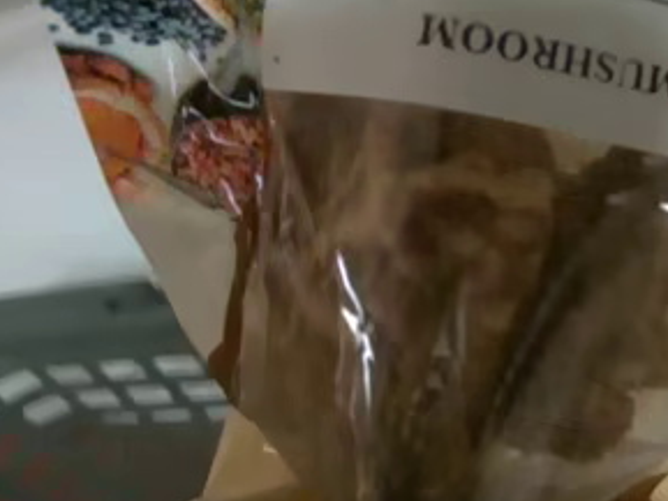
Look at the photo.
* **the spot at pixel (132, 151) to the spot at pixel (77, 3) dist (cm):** 2.2
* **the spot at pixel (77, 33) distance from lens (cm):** 10.9
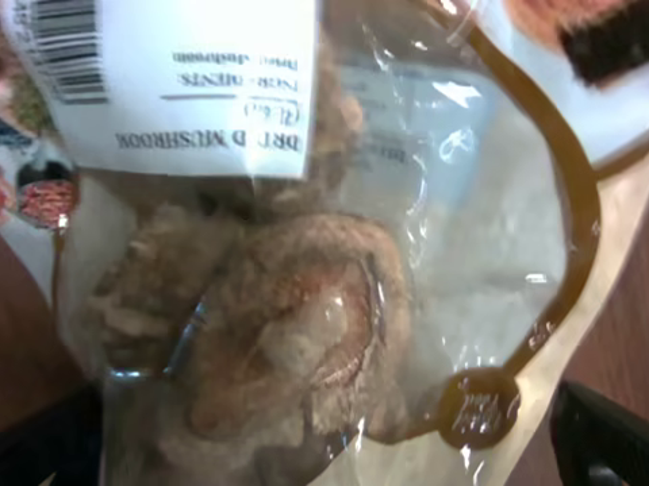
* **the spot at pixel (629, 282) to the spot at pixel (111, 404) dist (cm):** 12.7
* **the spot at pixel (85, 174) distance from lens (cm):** 7.9
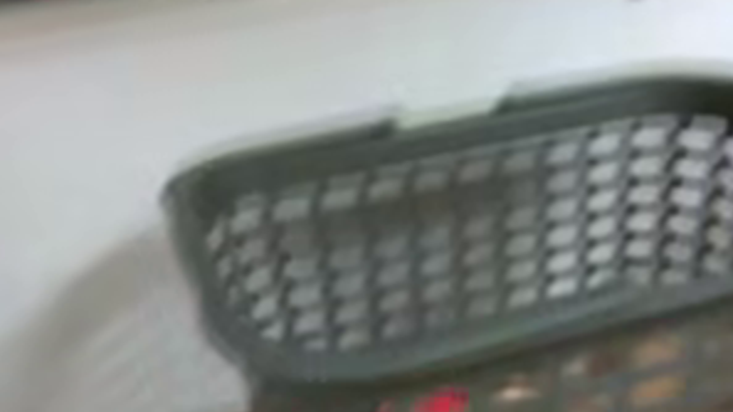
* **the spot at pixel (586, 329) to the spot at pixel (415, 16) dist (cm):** 39.1
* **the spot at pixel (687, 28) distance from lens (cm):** 75.5
